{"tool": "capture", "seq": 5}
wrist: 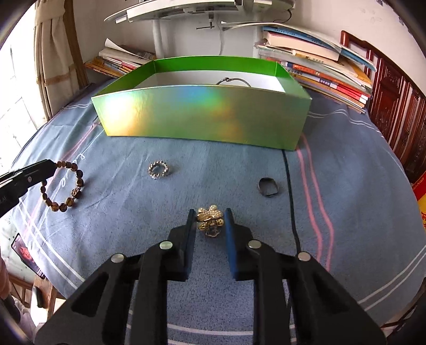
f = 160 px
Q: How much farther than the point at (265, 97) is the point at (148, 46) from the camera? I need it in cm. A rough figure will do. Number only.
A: 35
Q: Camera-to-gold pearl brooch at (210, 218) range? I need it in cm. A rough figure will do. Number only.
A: 12
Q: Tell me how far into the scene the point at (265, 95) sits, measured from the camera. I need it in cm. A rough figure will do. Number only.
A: 14
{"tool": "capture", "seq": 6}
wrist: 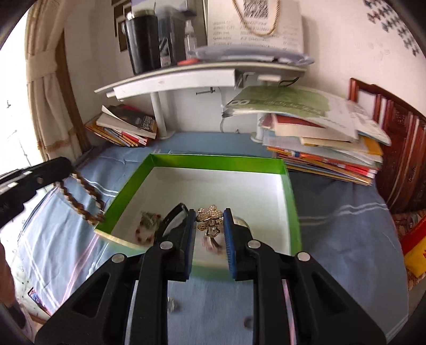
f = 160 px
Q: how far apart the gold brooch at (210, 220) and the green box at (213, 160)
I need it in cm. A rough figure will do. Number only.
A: 20
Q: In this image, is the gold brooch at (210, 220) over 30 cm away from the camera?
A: No.
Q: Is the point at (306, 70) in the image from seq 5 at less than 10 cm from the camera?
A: No.
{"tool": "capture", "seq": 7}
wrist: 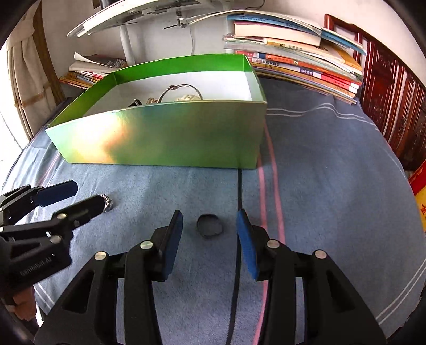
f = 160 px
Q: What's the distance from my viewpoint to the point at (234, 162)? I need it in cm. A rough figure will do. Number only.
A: 15
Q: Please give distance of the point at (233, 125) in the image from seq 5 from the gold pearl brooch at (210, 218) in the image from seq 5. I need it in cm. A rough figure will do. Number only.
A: 10
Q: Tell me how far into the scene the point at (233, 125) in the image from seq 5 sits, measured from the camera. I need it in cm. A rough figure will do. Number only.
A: 17
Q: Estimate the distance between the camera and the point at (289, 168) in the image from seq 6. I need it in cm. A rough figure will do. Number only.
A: 34
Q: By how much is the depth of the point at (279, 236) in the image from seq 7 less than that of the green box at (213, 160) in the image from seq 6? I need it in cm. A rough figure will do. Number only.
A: 20
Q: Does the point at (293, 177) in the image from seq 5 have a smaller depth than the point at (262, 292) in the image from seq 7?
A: No.
